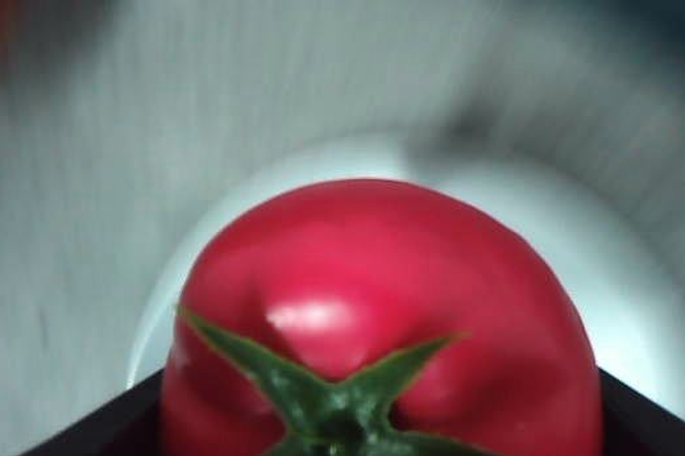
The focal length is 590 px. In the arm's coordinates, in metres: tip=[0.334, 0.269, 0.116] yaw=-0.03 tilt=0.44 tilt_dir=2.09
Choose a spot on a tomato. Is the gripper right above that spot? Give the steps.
Tomato: pixel (380, 351)
Where the gripper would land: (381, 372)
Gap right in the image ≈ 0.011 m
Gap up in the image ≈ 0.015 m
Image right, in the arm's axes = (cos(yaw), sin(yaw)) = (cos(-0.03), sin(-0.03)) = (1.000, -0.030)
Image up, in the arm's axes = (-sin(yaw), cos(yaw)) = (0.030, 1.000)
Move = gap right · image right + gap up · image up = 0.011 · (1.000, -0.030) + 0.015 · (0.030, 1.000) = (0.011, 0.015) m
New position = tip + move = (0.334, 0.269) + (0.011, 0.015) = (0.345, 0.284) m
Distance to move = √(0.011² + 0.015²) = 0.019 m
Lined up (within 0.02 m)? 0.019 < 0.02, so yes
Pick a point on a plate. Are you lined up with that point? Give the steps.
Plate: pixel (657, 297)
Where the gripper would land: (381, 372)
Gap right in the image ≈ 0.070 m
Gap up in the image ≈ 0.011 m
Image right, in the arm's axes = (cos(yaw), sin(yaw)) = (cos(-0.03), sin(-0.03)) = (1.000, -0.030)
Image up, in the arm's axes = (-sin(yaw), cos(yaw)) = (0.030, 1.000)
Move = gap right · image right + gap up · image up = 0.070 · (1.000, -0.030) + 0.011 · (0.030, 1.000) = (0.070, 0.009) m
New position = tip + move = (0.334, 0.269) + (0.070, 0.009) = (0.404, 0.278) m
Distance to move = √(0.070² + 0.009²) = 0.071 m
Lined up (within 0.02 m)? 0.071 ≥ 0.02, so no
